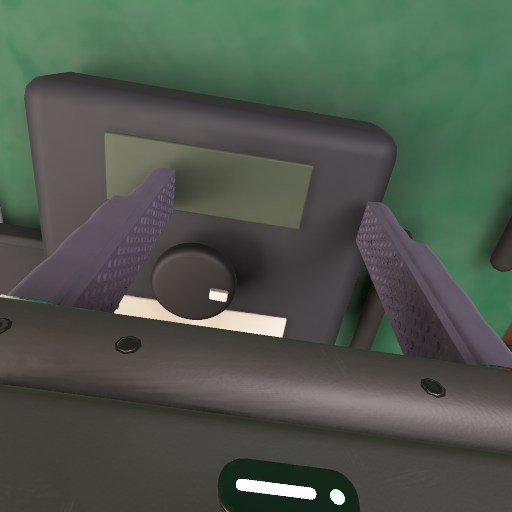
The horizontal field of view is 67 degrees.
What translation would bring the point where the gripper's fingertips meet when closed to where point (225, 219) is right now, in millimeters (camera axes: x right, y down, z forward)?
(-24, 5, 15)

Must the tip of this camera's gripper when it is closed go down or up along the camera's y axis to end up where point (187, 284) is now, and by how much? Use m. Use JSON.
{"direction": "down", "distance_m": 0.042}

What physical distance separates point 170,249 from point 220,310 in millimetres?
45

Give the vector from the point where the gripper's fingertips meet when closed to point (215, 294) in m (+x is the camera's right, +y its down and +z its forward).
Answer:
(-0.029, 0.047, 0.005)

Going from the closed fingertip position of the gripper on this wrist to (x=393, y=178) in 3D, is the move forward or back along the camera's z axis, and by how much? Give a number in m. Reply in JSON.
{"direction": "forward", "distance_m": 0.051}

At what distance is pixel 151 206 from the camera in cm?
16.0

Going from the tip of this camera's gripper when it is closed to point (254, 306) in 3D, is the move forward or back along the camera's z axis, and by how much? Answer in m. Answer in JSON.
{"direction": "forward", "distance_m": 0.044}

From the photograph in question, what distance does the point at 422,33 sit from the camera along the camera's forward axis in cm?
21.7

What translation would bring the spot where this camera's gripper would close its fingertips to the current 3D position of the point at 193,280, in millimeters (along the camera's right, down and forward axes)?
(-41, 40, 5)

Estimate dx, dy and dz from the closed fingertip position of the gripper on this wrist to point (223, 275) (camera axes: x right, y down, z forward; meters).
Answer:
(-0.024, 0.037, 0.002)

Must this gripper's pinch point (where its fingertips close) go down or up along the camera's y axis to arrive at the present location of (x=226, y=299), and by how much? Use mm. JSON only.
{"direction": "down", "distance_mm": 50}

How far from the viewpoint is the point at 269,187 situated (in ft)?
0.682

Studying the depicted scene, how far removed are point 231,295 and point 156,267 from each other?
0.044 m

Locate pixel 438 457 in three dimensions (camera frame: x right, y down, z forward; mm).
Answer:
(28, 31, 60)

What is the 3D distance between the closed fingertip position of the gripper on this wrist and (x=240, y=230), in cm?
2.6

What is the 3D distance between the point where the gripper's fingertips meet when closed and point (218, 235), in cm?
3.8

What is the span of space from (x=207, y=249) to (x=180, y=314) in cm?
4.4

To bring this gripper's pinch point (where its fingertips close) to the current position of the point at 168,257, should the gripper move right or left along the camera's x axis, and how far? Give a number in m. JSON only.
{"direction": "left", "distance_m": 0.053}

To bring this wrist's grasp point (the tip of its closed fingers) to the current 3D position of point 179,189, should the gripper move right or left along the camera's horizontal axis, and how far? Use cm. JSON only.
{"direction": "left", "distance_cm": 4.8}

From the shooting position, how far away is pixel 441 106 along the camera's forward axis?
9.24 inches
